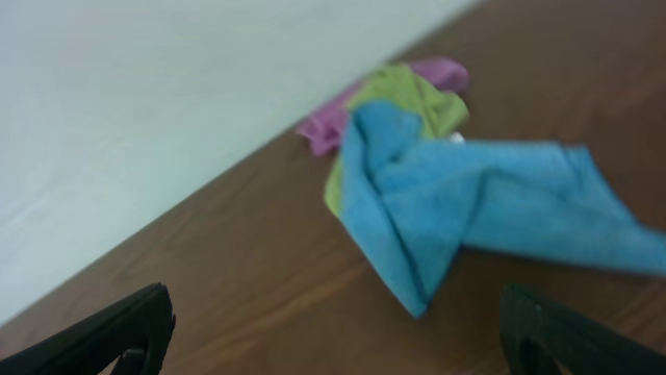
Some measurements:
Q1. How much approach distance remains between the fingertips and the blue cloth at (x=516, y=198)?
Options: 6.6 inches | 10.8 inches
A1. 6.6 inches

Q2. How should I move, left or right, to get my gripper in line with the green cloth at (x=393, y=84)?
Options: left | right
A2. right

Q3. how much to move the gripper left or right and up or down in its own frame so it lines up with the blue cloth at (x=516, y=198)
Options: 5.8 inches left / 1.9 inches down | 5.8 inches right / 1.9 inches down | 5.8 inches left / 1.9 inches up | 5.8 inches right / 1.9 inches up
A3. 5.8 inches right / 1.9 inches down

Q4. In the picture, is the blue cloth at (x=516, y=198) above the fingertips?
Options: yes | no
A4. yes

